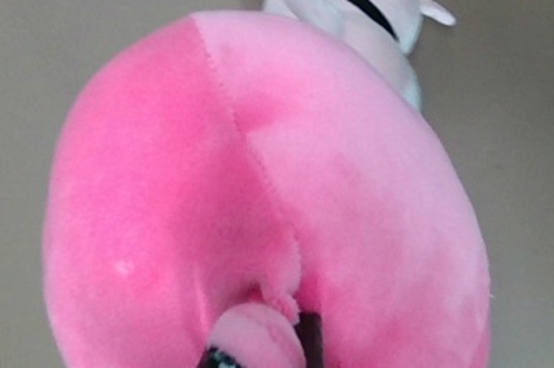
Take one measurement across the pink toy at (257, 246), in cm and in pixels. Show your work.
True size ≈ 12.7 cm
Opposite edges: (61, 352), (443, 147)
Size in pixels = √((443 − 61)² + (352 − 147)²) = 434 px
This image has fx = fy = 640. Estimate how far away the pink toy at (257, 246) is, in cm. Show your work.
Depth = focal length × true size ÷ size in pixels = 640 × 12.7 ÷ 434 = 18.7 cm
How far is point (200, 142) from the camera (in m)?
0.171
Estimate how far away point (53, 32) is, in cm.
49.0
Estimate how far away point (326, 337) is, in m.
0.168
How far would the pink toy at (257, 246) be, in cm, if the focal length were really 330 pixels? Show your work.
Depth = focal length × true size ÷ size in pixels = 330 × 12.7 ÷ 434 = 9.7 cm
